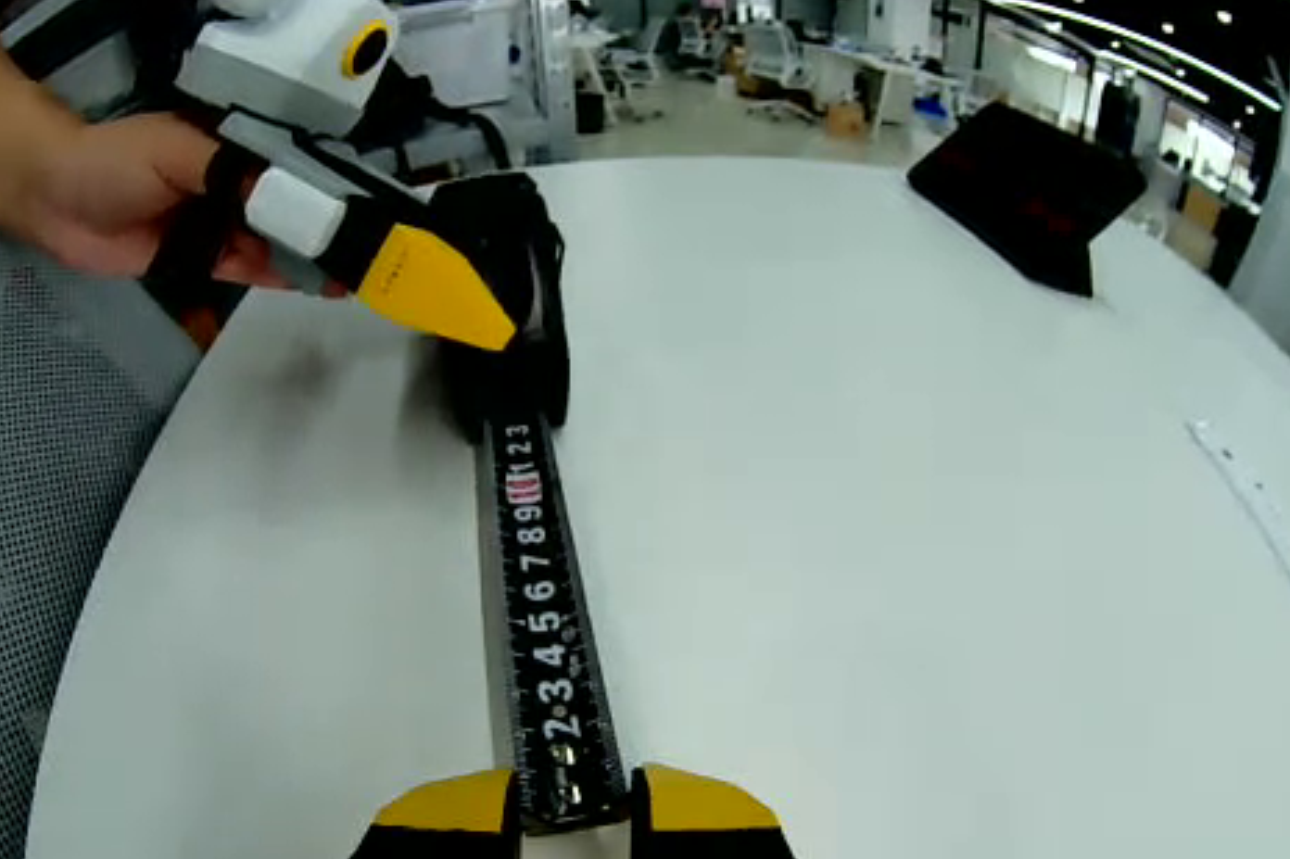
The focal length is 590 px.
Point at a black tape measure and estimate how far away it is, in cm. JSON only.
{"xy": [560, 721], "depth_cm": 12.1}
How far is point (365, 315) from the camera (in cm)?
31.2
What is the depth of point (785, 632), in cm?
15.3
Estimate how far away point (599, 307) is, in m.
0.293
